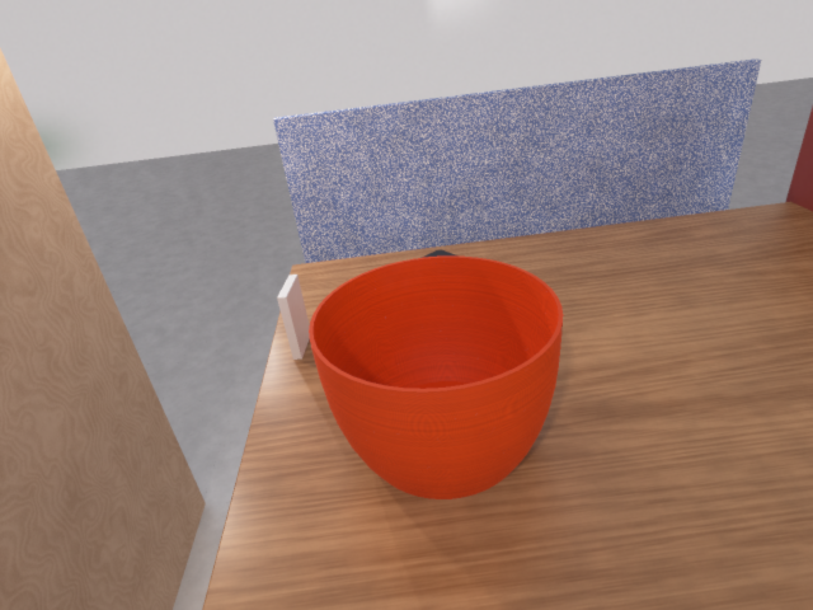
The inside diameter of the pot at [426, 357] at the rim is 0.222 meters.
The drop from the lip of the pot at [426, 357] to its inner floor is 0.151 meters.
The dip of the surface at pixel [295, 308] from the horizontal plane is 89 deg.
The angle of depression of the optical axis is 30 deg.
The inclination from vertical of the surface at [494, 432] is 5 deg.
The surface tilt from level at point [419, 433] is 87 deg.
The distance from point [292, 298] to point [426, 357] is 0.196 meters.
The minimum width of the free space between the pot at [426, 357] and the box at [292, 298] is 0.130 meters.
